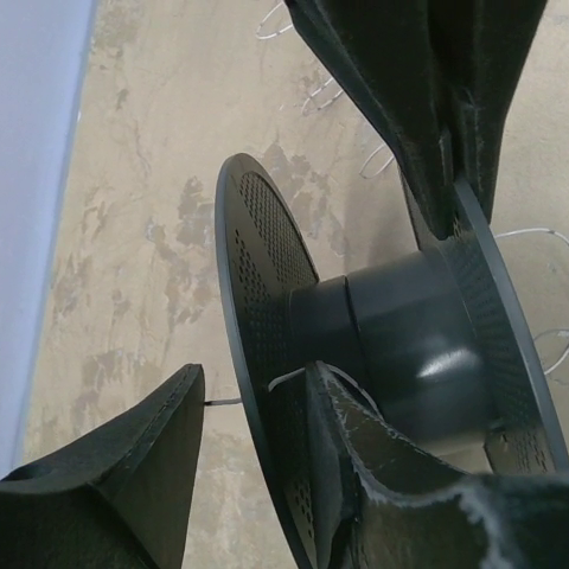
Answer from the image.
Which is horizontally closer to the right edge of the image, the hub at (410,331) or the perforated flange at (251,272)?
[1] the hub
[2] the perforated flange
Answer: 1
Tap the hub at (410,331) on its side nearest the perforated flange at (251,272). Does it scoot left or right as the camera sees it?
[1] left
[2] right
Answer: 2
